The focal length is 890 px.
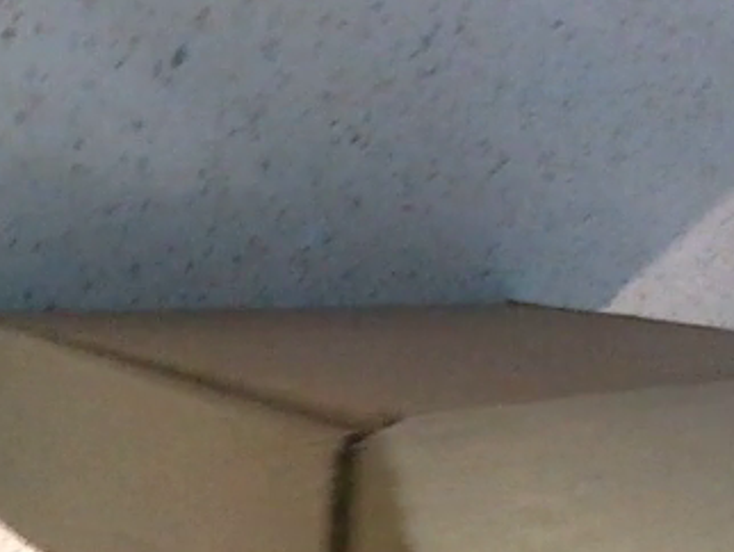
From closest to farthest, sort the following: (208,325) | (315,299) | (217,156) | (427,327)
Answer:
(208,325) → (427,327) → (217,156) → (315,299)

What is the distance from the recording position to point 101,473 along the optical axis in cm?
14.2

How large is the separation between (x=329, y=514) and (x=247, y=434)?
1.7 centimetres

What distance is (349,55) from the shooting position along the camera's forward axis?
26.0 centimetres

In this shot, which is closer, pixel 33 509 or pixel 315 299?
pixel 33 509

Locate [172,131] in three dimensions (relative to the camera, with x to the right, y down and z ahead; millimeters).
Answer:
(-49, -36, 228)

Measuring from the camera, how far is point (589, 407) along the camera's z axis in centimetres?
11.9

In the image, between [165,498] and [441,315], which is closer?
[165,498]

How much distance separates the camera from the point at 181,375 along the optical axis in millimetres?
127

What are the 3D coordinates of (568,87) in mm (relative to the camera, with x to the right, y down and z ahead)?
(74, -68, 327)

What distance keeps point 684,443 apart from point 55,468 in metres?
0.108

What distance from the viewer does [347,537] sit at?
0.322 feet

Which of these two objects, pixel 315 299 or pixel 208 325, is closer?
pixel 208 325

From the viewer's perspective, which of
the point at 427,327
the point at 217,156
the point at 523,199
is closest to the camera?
the point at 427,327

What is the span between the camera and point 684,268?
414 mm

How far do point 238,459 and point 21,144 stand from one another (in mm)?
123

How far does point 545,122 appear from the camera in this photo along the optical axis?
0.323m

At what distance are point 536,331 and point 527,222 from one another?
0.401 feet

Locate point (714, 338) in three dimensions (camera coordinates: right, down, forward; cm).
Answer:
(8.5, 1.5, 21.3)

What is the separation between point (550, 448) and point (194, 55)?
15.3cm

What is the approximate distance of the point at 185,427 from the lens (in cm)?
12.1

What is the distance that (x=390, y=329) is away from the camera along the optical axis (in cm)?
20.6
